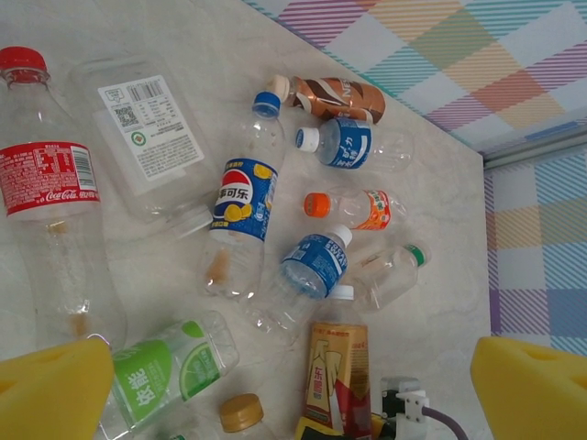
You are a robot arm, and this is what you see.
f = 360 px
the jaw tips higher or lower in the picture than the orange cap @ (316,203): lower
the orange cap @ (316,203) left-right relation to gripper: right
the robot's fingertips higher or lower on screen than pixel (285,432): higher
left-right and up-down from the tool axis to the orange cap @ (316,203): 3.4 cm right and 9.7 cm down
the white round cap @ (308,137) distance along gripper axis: 38.2 cm
